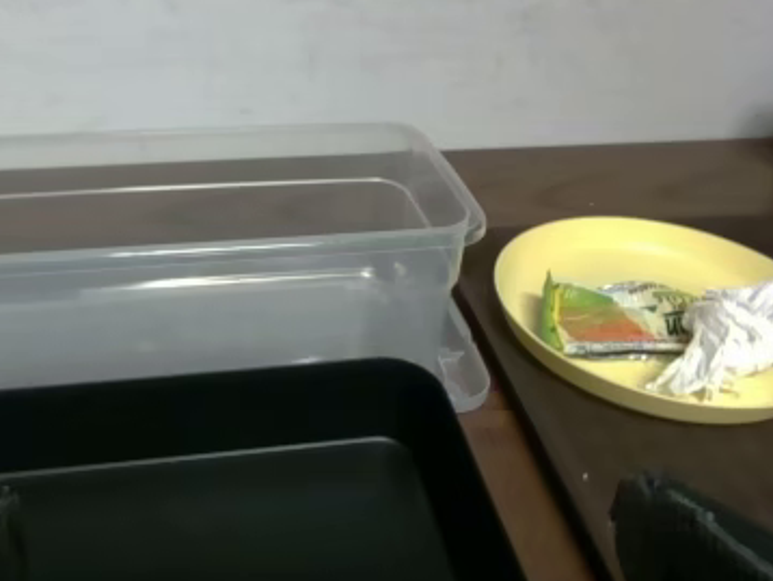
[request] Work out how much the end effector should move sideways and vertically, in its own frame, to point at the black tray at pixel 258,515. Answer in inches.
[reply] 0.9 in to the left, 5.9 in down
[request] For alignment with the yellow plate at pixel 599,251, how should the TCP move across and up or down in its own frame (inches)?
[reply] 7.5 in to the right, 4.9 in down
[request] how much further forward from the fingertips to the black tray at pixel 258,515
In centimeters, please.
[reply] 14.6 cm
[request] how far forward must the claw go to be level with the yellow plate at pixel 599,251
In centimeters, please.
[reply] 35.3 cm
